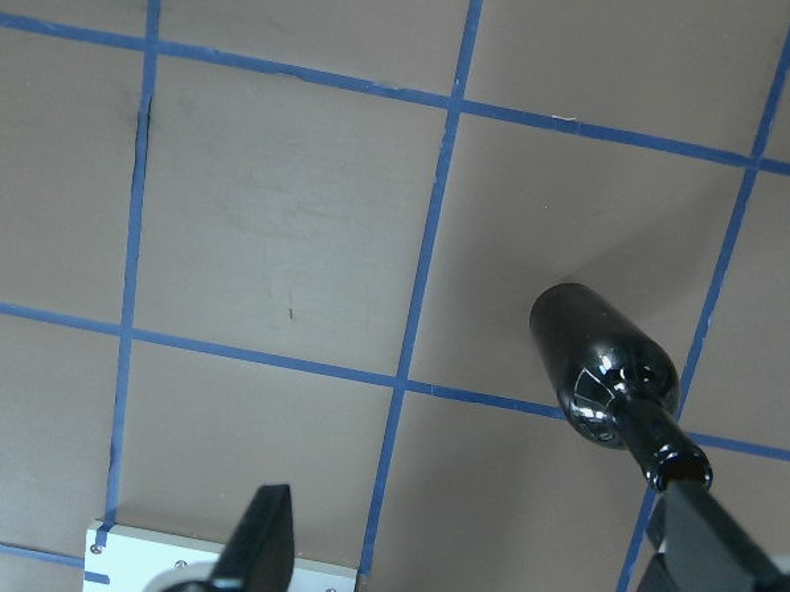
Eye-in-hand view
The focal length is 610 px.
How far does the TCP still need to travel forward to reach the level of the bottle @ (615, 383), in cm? 18.4 cm
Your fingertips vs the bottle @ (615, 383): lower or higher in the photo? Lower
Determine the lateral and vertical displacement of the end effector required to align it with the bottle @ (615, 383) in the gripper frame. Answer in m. Right: 0.094 m and down: 0.023 m
